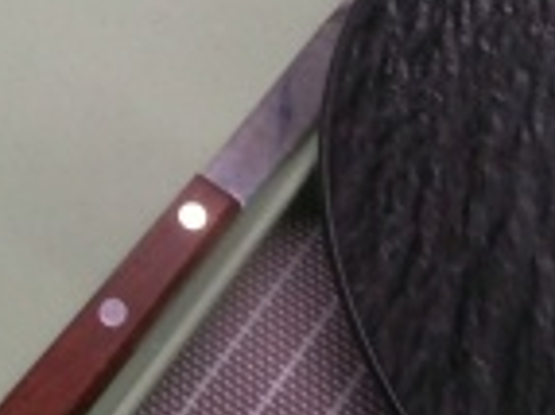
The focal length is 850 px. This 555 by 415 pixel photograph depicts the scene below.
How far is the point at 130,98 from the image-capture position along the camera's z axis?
21.4 centimetres

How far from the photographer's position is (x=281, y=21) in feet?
0.724

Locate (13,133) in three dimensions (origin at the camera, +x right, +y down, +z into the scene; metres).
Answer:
(-0.068, -0.019, 0.211)

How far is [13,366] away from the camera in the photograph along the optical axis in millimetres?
187

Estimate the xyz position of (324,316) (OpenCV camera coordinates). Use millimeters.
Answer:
(10, 24, 190)

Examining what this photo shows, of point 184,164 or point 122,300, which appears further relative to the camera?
point 184,164

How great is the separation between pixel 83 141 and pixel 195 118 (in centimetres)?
2.9

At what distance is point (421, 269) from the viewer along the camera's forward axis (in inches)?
6.91

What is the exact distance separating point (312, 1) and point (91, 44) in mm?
60

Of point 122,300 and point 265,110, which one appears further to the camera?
point 265,110

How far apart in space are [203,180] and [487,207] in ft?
0.204

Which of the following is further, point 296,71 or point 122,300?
point 296,71

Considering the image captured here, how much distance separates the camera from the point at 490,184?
18.5 cm

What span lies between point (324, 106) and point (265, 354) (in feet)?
0.182

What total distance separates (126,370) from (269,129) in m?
0.064

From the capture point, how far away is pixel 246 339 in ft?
0.620

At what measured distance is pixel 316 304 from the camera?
19.2 cm

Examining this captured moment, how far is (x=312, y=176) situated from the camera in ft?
0.661

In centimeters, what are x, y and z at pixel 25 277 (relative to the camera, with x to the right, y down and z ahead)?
(-5.9, 1.6, 19.5)

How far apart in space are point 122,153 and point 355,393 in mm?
80

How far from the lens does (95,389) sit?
0.176 m
